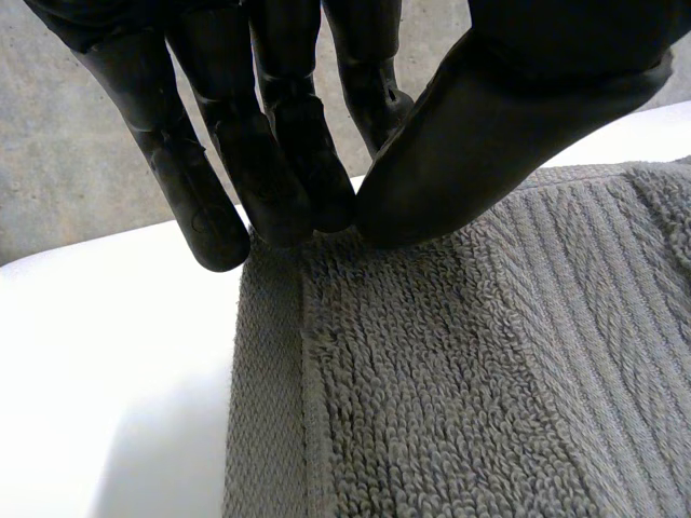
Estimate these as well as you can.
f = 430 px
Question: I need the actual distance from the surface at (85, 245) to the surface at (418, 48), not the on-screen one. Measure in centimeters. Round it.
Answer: 53

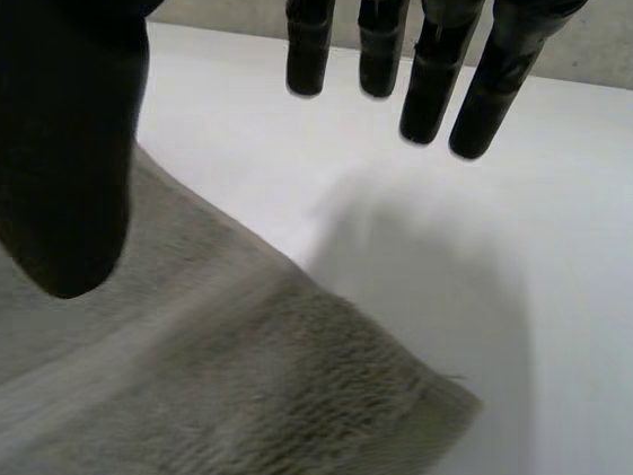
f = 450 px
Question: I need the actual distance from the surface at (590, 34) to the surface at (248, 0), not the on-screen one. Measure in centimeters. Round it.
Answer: 42

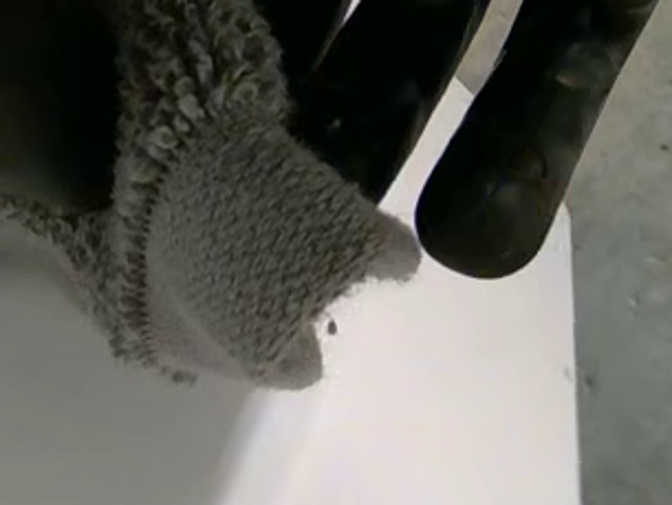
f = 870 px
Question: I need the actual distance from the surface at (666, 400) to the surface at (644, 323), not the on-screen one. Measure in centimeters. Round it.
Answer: 7

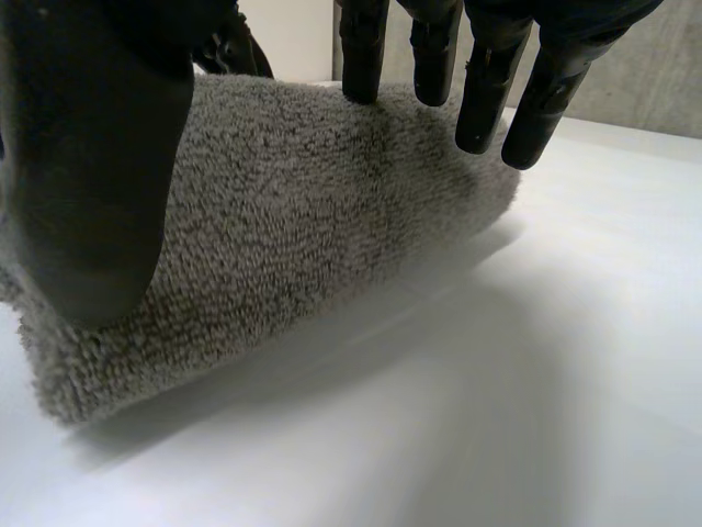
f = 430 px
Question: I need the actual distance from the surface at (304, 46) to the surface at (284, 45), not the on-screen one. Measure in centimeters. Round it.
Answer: 5

